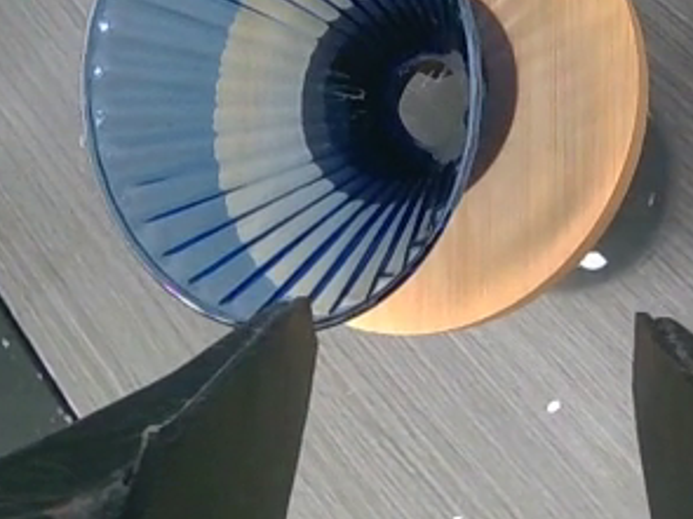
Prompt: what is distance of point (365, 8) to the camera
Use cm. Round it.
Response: 22 centimeters

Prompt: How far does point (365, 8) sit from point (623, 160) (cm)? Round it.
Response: 7 centimeters

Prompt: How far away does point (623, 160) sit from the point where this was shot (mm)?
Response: 202 millimeters

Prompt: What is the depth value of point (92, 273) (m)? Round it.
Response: 0.48 meters

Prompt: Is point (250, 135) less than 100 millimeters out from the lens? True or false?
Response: False

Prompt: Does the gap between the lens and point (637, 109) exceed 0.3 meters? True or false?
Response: False

